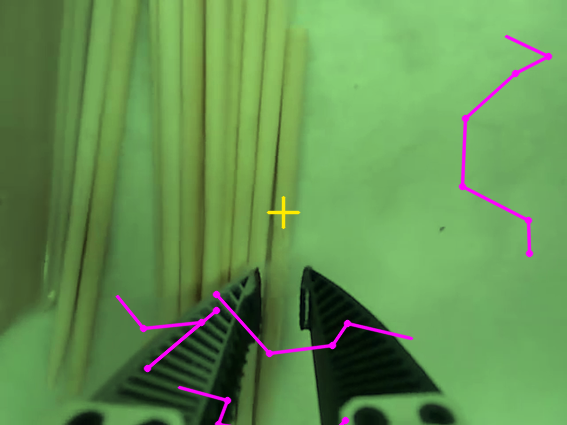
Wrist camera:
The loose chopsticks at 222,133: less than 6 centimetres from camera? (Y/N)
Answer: N
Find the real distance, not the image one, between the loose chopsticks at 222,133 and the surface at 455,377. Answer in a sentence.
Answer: It's about 12.1 centimetres.
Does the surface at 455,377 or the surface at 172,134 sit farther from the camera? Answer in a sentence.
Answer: The surface at 455,377 is deeper.
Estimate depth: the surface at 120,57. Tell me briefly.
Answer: Around 11.8 centimetres.
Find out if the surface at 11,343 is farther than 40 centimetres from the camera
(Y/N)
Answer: N
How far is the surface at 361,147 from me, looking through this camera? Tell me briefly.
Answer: Somewhere near 12.4 centimetres.
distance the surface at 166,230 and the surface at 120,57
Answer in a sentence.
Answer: That's roughly 5.5 centimetres.
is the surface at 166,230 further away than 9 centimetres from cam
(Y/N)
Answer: Y
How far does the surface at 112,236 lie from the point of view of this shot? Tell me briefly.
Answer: Roughly 14.1 centimetres from the viewpoint.
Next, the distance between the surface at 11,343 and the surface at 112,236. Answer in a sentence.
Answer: It comes to 7.0 centimetres.
